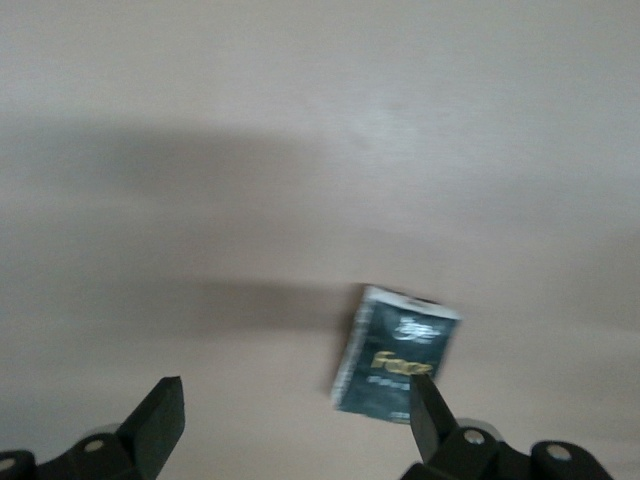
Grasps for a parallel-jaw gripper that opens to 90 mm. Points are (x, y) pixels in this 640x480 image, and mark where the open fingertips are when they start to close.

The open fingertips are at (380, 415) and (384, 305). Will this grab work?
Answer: No

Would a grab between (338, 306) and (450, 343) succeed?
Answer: Yes

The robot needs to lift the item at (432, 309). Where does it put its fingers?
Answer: [[322, 314], [452, 363]]

